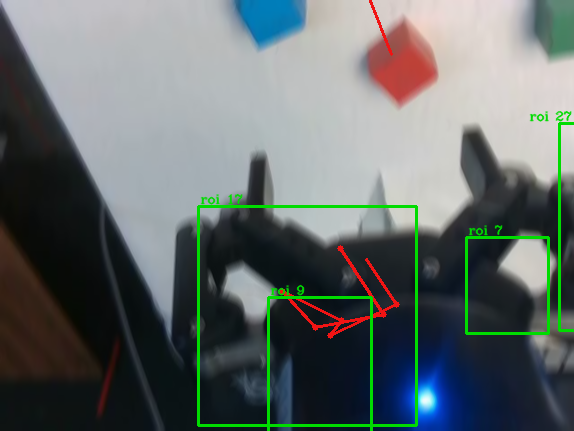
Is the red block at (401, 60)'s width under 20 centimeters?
yes
